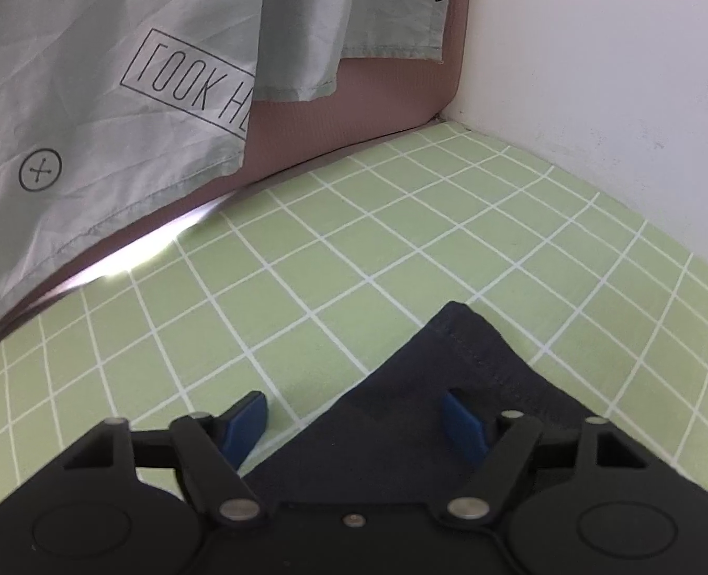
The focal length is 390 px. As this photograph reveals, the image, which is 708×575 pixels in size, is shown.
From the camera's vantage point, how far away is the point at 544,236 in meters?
0.251

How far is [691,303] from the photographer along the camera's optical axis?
205 millimetres

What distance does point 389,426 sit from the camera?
165mm

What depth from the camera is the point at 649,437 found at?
14.9 cm

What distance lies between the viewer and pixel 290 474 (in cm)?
14.1

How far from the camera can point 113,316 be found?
0.695 ft

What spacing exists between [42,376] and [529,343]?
0.288 meters

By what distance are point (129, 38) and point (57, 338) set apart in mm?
191

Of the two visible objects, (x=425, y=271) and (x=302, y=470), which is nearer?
(x=302, y=470)

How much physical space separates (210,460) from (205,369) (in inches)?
5.01

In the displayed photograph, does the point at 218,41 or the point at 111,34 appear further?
the point at 218,41

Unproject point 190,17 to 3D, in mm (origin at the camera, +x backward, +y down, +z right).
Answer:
(-174, -159, -96)

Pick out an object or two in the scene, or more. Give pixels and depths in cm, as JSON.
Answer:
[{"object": "sheet", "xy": [349, 231], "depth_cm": 25.8}, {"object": "white wall", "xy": [637, 69], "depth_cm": 20.4}]

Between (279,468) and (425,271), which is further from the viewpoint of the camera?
(425,271)

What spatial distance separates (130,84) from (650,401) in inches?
13.70

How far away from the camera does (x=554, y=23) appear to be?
23.6cm

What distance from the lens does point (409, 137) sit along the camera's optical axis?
13.74 inches

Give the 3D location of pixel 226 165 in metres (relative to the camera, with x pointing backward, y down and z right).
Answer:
(-0.234, -0.079, -0.082)
